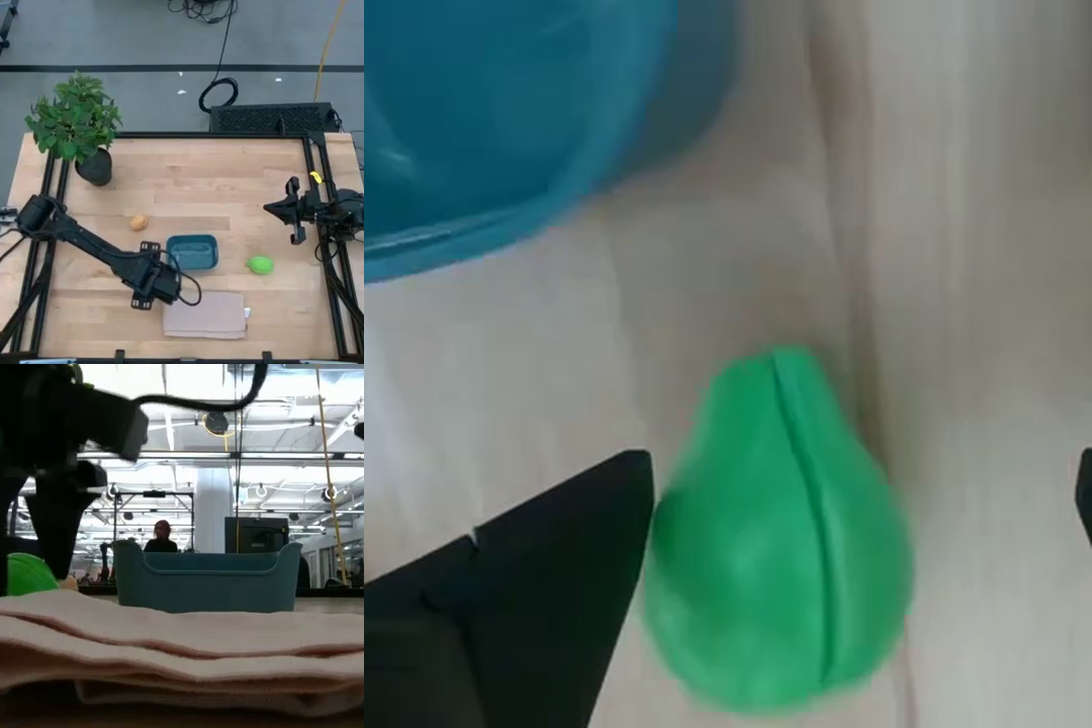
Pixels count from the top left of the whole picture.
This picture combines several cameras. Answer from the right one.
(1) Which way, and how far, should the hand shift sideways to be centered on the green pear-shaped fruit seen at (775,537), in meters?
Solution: 0.016 meters left
